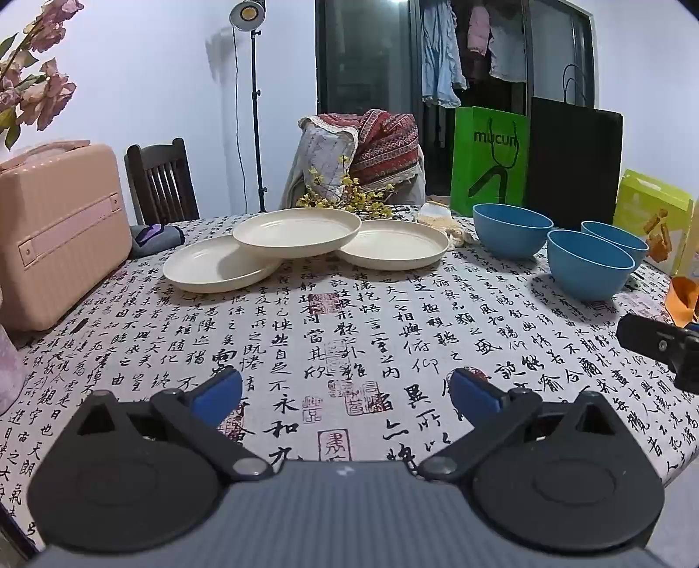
| closer: the spot at pixel (249, 419) or the spot at pixel (572, 61) | the spot at pixel (249, 419) |
| the spot at pixel (490, 93) depth from viewpoint | 304.5 cm |
| the spot at pixel (337, 170) depth estimate | 109.0 cm |
